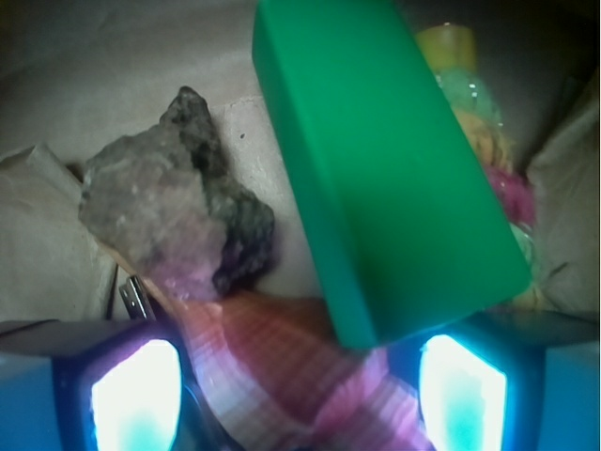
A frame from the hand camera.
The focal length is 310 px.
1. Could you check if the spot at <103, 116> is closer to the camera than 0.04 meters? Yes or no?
No.
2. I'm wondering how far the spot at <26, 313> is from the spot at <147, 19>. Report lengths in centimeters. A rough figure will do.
Around 7 centimeters, point to point.
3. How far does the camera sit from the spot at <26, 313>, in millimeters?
The camera is 65 millimeters from the spot at <26, 313>.
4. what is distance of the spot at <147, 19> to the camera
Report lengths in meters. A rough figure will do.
0.06 meters, roughly.
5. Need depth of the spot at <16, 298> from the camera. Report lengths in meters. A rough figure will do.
Approximately 0.07 meters.
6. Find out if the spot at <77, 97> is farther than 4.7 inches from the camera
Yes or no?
No.
